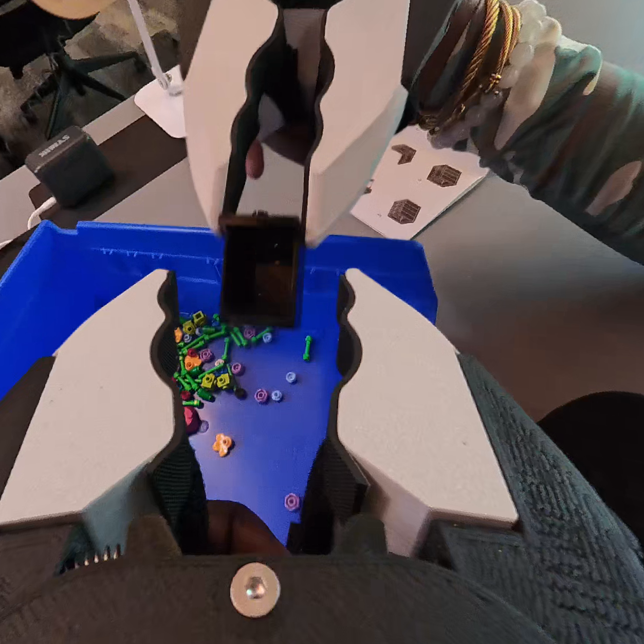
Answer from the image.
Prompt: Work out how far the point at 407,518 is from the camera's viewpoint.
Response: The depth is 6.7 centimeters.

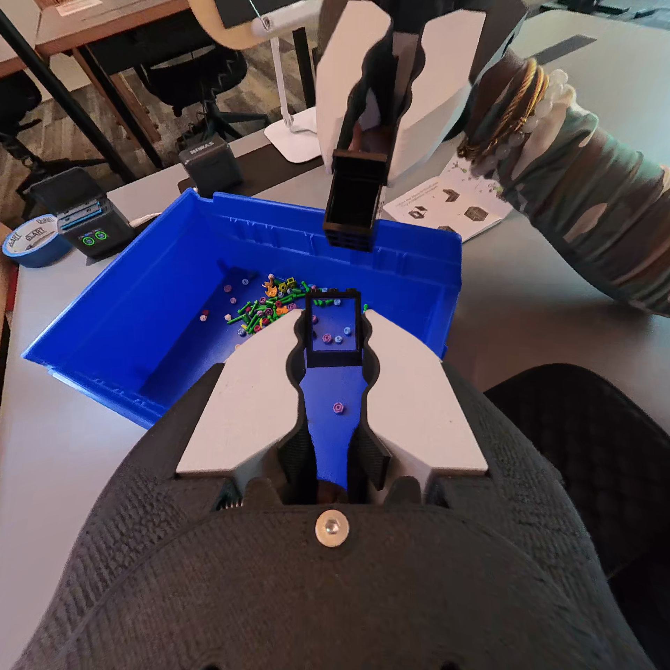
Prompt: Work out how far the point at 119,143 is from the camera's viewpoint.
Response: The depth is 222.4 centimeters.

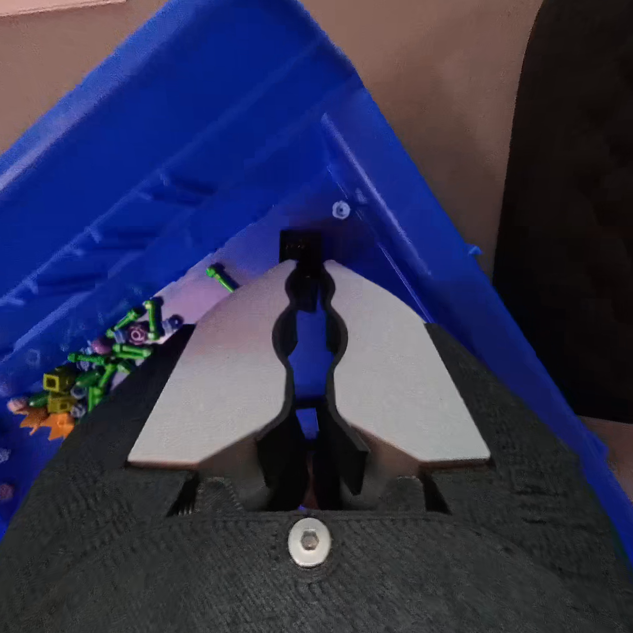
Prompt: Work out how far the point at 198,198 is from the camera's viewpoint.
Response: The depth is 10.5 centimeters.

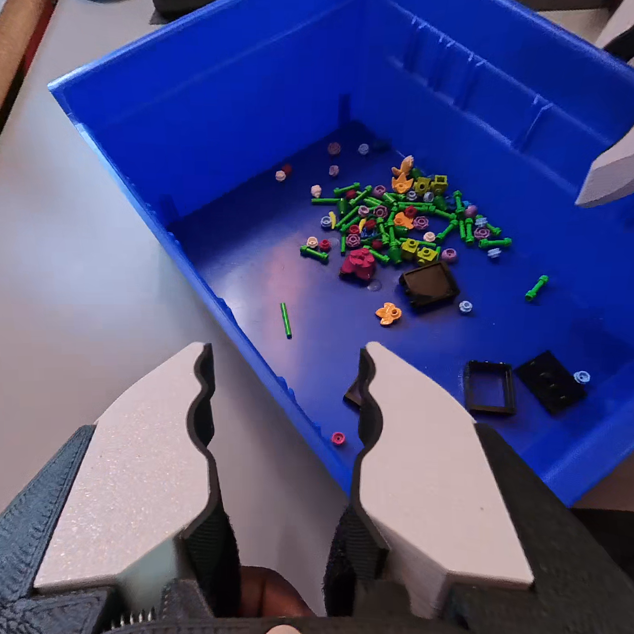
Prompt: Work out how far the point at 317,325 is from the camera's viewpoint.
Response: The depth is 25.4 centimeters.

